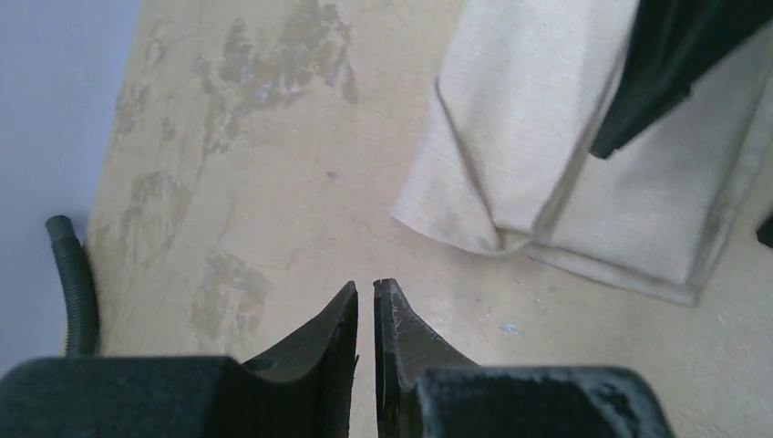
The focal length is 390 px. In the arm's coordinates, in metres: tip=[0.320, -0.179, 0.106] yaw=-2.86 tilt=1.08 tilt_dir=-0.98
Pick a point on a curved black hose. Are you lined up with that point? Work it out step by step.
Curved black hose: pixel (71, 257)
Spot straight below the gripper: (458, 288)
Offset right in the image ~ -0.424 m
Offset up in the image ~ 0.031 m
Image right, in the arm's axes = (cos(yaw), sin(yaw)) = (cos(-2.86), sin(-2.86)) = (-0.961, -0.278)
Image up, in the arm's axes = (-sin(yaw), cos(yaw)) = (0.278, -0.961)
Move = offset right * image right + offset up * image up = -0.424 * (-0.961, -0.278) + 0.031 * (0.278, -0.961) = (0.416, 0.088) m
Target = tip + move = (0.320, -0.179) + (0.416, 0.088) = (0.736, -0.091) m
Distance to move = sqrt(0.416**2 + 0.088**2) = 0.425 m
Lined up (within 0.02 m)? 0.425 >= 0.02, so no
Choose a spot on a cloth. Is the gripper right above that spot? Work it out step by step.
Cloth: pixel (623, 219)
Spot straight below the gripper: (458, 288)
Offset right in the image ~ 0.086 m
Offset up in the image ~ 0.032 m
Image right, in the arm's axes = (cos(yaw), sin(yaw)) = (cos(-2.86), sin(-2.86)) = (-0.961, -0.278)
Image up, in the arm's axes = (-sin(yaw), cos(yaw)) = (0.278, -0.961)
Move = offset right * image right + offset up * image up = 0.086 * (-0.961, -0.278) + 0.032 * (0.278, -0.961) = (-0.074, -0.055) m
Target = tip + move = (0.320, -0.179) + (-0.074, -0.055) = (0.246, -0.234) m
Distance to move = sqrt((-0.074)**2 + (-0.055)**2) = 0.092 m
Lined up (within 0.02 m)? 0.092 >= 0.02, so no
